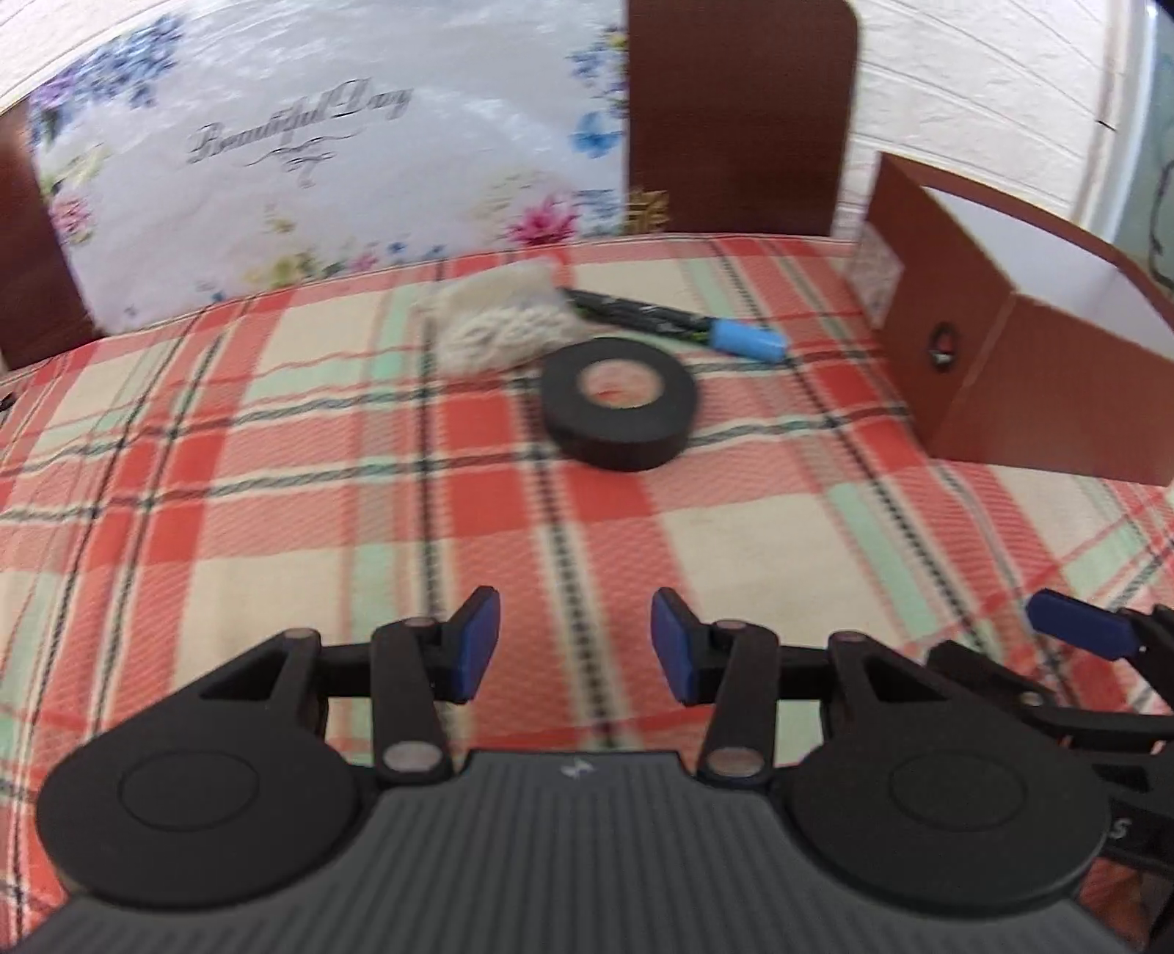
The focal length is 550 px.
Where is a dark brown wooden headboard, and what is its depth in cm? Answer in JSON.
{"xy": [739, 94], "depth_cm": 33.1}
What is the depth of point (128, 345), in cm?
31.6
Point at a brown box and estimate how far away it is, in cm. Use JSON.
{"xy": [1029, 346], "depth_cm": 17.3}
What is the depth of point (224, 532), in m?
0.202
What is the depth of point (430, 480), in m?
0.223
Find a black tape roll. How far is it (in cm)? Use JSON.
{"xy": [617, 398], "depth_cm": 23.7}
